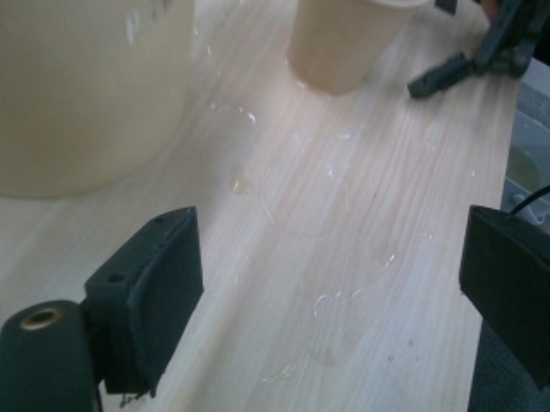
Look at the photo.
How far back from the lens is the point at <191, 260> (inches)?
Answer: Around 3.5 in.
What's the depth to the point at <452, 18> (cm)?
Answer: Around 31.8 cm.
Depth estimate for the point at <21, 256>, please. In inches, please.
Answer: 6.7 in.
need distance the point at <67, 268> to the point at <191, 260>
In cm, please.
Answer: That's roughly 11.1 cm.
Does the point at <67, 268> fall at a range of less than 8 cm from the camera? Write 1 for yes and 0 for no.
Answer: 0
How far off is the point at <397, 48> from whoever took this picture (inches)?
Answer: Roughly 11.2 in.
